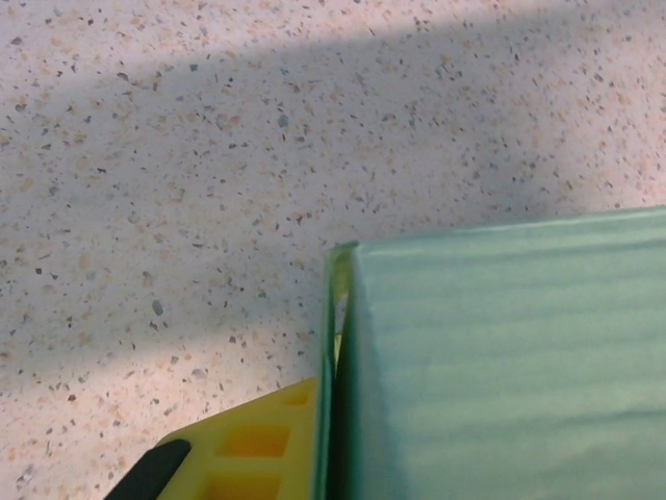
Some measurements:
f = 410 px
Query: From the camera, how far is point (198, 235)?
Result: It's 15.2 cm away.
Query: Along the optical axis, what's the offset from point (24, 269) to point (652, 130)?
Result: Point (652, 130) is farther by 5.9 cm.
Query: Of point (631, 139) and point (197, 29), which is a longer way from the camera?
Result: It's point (631, 139).
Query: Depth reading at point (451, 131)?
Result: 17.5 cm.
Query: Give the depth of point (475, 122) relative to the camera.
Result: Somewhere near 17.8 cm.
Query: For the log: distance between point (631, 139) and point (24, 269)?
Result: I get 26.5 cm.
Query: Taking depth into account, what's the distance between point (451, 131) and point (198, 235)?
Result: Estimated: 11.4 cm.
